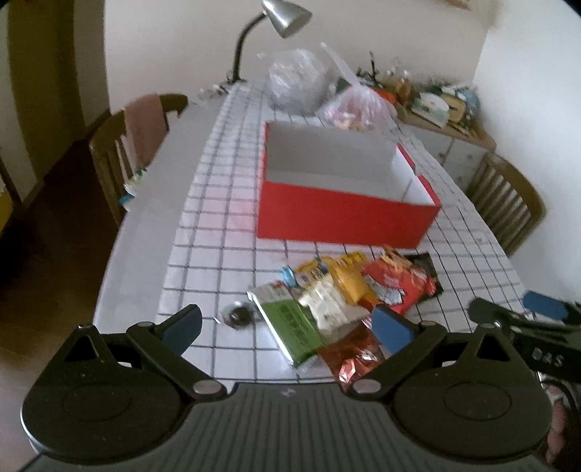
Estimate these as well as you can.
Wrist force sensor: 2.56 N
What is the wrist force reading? It reads 2.56 N.
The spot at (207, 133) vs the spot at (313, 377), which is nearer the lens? The spot at (313, 377) is closer.
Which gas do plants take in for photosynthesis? Plants take in carbon dioxide for photosynthesis.
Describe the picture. A black gripper is held over a table with a checked cloth, where a pile of small packaged items lies in front of an open red box with a white inside, with chairs, plastic bags and a lamp around it.
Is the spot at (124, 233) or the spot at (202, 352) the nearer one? Should be the spot at (202, 352).
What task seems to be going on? The robot seems to be sorting or packing small items from a table into an open container.
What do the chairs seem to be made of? The chairs seem to be made of wood.
